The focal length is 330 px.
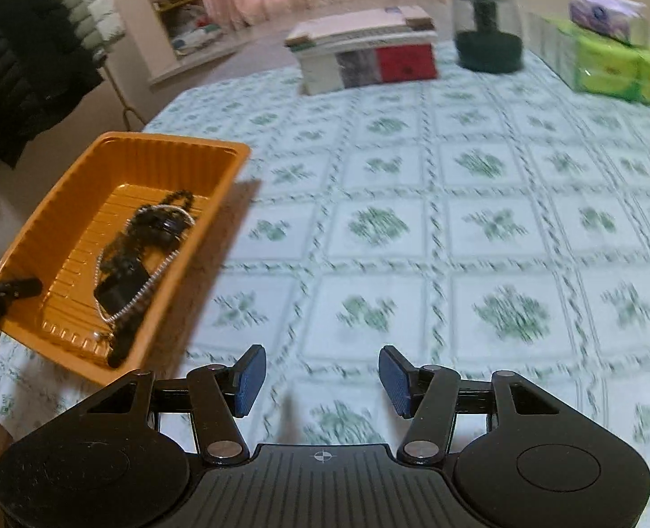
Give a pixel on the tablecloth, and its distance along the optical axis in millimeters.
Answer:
(458, 213), 265 millimeters

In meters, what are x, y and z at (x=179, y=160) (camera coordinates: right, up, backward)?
(-0.165, 0.118, -0.342)

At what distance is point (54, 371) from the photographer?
0.26 m

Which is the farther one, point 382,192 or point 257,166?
point 257,166

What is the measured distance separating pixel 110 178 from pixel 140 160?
48mm

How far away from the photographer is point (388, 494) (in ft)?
0.15

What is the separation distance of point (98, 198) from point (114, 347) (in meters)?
0.21

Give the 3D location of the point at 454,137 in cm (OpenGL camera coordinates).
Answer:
(14.4, 14.1, -33.4)

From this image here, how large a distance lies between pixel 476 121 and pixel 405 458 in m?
0.39

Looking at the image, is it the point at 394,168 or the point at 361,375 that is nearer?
the point at 361,375

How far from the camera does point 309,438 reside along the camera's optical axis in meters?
0.18

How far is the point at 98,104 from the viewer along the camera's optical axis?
119.0 cm

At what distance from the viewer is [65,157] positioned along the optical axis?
1.11 m

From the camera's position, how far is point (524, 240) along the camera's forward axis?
0.23 m

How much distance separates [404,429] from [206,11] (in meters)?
2.41

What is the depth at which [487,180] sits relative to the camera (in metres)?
0.28

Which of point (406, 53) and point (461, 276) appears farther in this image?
point (406, 53)

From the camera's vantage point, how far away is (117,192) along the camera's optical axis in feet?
1.18
